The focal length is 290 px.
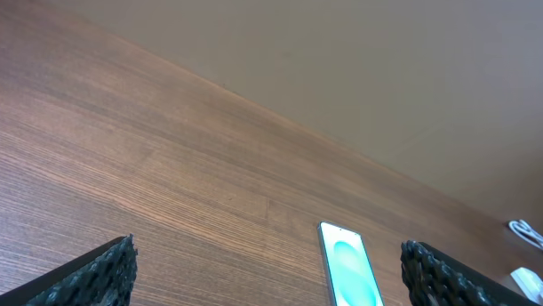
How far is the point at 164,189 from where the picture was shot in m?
0.321

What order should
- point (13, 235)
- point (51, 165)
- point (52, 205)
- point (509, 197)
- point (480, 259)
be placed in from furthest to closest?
point (509, 197), point (480, 259), point (51, 165), point (52, 205), point (13, 235)

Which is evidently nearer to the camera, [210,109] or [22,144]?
[22,144]

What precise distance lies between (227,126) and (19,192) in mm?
290

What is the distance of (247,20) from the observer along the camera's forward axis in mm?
534

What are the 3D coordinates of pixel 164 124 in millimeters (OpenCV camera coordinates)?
(-153, -41, 414)

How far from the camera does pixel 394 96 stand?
60.1cm

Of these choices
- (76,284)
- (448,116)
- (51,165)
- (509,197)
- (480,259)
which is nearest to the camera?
(76,284)

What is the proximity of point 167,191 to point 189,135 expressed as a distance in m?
0.121

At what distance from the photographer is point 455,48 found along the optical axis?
21.53 inches

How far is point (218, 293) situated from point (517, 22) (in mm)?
673

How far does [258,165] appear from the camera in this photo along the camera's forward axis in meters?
0.445

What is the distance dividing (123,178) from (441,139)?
649mm

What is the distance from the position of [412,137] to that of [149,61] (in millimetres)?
577

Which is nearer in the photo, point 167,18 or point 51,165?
point 51,165

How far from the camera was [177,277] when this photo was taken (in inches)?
9.90

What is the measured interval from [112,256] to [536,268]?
0.905 metres

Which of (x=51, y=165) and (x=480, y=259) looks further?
(x=480, y=259)

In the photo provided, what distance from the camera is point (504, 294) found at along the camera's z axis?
0.200ft

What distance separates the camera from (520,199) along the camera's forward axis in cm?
73.7

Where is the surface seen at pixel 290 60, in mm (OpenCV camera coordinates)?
(37, -184, 569)

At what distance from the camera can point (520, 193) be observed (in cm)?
72.7

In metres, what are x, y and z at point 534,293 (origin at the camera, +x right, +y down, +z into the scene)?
(0.476, 0.255, 0.511)
